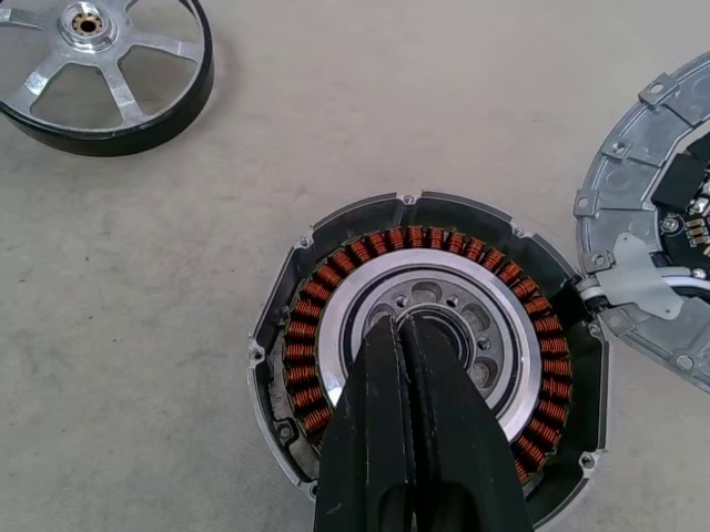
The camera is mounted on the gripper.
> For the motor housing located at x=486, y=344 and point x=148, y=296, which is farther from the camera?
point x=148, y=296
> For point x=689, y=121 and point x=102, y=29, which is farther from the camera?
point x=102, y=29
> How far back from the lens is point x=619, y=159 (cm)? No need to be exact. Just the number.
12
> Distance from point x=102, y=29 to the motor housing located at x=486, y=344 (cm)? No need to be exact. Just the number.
16
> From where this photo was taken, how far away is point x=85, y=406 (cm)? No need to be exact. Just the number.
12
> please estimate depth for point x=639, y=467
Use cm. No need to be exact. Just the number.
13
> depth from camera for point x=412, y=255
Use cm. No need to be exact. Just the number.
12
